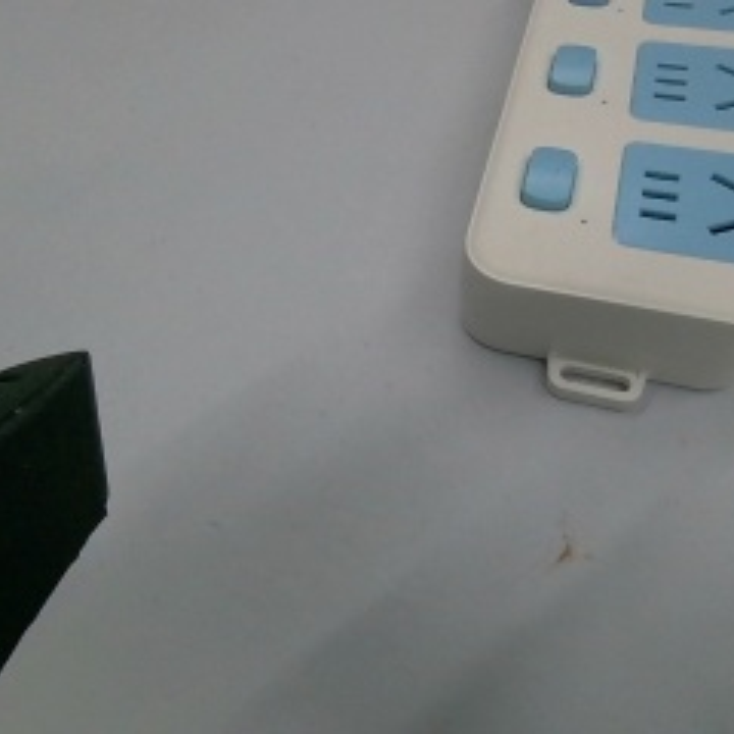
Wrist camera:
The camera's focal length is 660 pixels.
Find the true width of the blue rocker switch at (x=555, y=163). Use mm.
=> Best guess: 11 mm.
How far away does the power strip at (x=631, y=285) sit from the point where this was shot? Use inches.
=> The power strip at (x=631, y=285) sits about 5.5 in away.
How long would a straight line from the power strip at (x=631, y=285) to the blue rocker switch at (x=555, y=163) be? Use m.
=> The distance is about 0.037 m.
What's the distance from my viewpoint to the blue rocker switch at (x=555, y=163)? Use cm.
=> About 15.6 cm from the camera.
